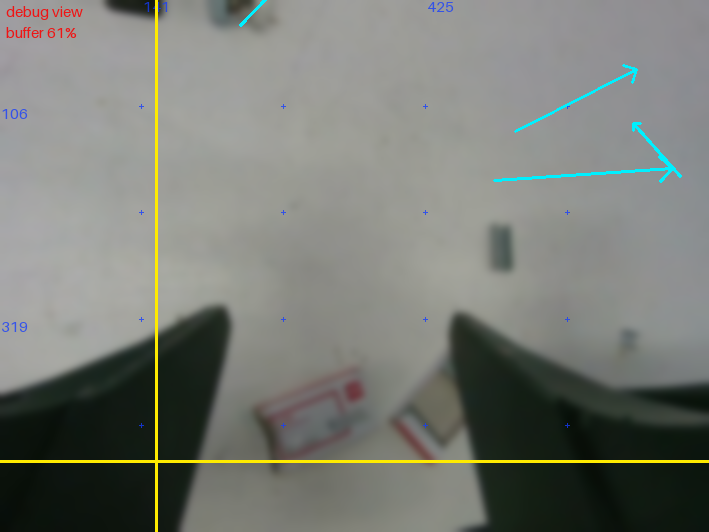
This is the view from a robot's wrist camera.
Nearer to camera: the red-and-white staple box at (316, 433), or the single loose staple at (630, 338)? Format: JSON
{"value": "red-and-white staple box"}
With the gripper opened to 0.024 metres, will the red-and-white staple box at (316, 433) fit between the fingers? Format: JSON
{"value": false}
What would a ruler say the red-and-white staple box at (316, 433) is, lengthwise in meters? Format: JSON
{"value_m": 0.061}
